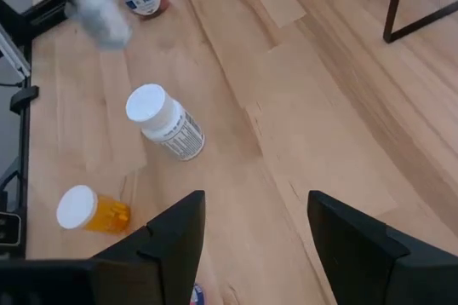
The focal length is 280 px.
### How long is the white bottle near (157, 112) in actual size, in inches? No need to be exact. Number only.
4

